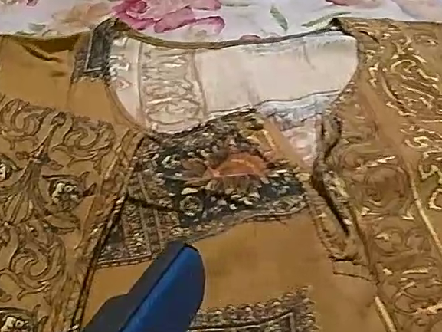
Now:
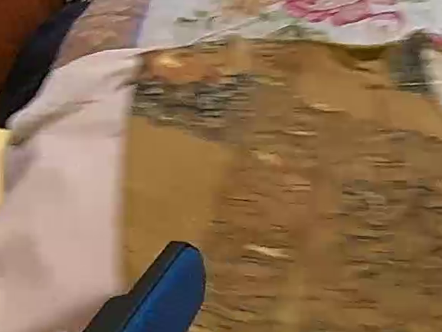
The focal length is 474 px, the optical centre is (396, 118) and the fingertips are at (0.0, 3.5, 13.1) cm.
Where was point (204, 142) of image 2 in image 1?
out of view
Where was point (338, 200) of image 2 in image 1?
out of view
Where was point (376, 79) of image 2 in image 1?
[61, 67]
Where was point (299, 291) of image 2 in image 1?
out of view
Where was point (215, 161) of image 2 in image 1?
out of view
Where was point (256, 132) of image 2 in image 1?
out of view
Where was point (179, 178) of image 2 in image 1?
out of view
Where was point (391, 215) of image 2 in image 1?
[10, 182]
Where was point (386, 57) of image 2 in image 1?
[77, 46]
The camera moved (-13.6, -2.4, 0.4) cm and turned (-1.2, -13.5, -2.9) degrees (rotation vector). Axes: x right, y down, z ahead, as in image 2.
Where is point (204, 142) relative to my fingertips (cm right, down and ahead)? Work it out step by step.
Match in image 1: out of view, so can't triangulate
Estimated depth: about 18.3 cm
Right of the camera: about -7.9 cm
Down from the camera: about 1.0 cm
From the fingertips = (right, down, depth) - fingertips = (-7.9, 1.0, 18.3) - (0.0, 3.5, 13.1) = (-7.9, -2.5, 5.2) cm
Is that point where the fingertips would close? no
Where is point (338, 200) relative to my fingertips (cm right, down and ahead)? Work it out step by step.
Match in image 1: out of view, so can't triangulate
Estimated depth: about 19.2 cm
Right of the camera = (x - centre x) * depth / focal length = (338 - 396) * 19.2 / 474 = -2.3 cm
Down from the camera = (y - centre y) * depth / focal length = (200 - 118) * 19.2 / 474 = 3.3 cm
From the fingertips = (right, down, depth) - fingertips = (-2.3, 3.3, 19.2) - (0.0, 3.5, 13.1) = (-2.3, -0.2, 6.1) cm
Is that point where the fingertips would close? no
